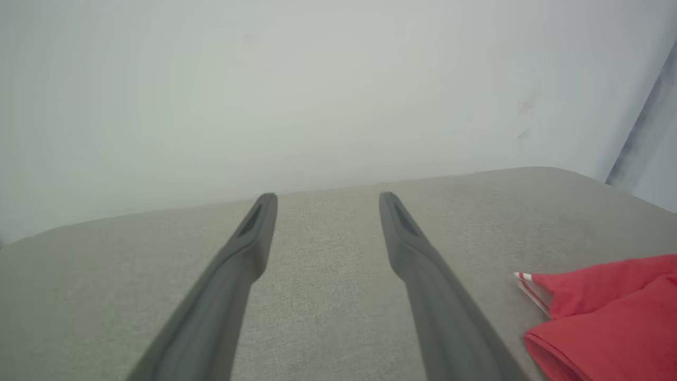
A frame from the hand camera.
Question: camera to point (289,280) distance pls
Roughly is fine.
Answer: ~273mm.

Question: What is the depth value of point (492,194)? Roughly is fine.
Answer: ~443mm.

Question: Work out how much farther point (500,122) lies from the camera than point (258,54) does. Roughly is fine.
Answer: ~206mm.

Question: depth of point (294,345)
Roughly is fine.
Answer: ~213mm.

